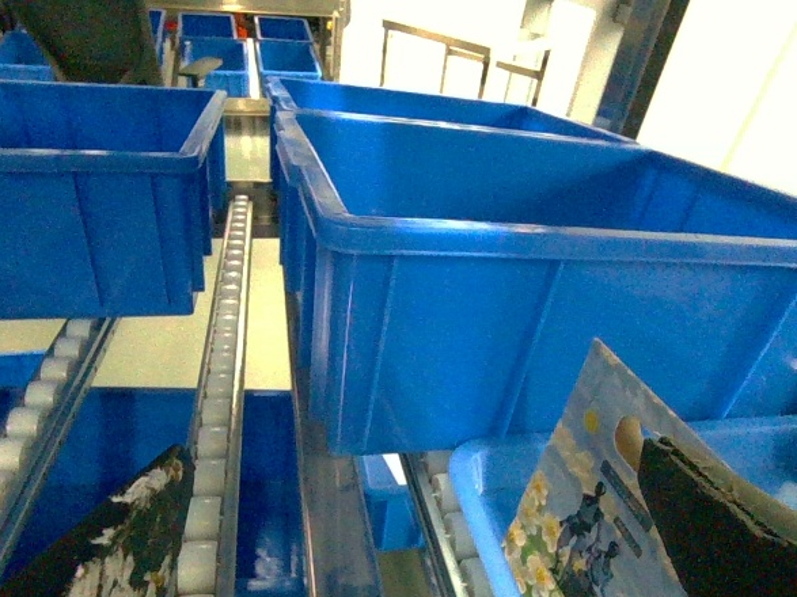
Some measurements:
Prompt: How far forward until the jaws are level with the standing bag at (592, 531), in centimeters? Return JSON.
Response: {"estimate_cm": 10.0}

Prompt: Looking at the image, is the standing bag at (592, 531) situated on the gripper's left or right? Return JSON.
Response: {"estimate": "right"}

